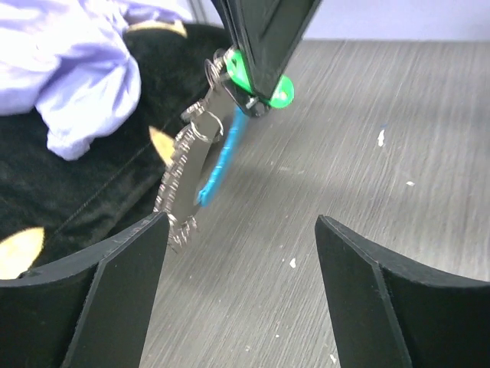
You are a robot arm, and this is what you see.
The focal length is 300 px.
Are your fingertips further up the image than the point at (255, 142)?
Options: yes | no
no
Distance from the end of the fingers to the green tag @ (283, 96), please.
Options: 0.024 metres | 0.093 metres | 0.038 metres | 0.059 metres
0.093 metres
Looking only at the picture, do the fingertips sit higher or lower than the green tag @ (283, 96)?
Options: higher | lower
lower
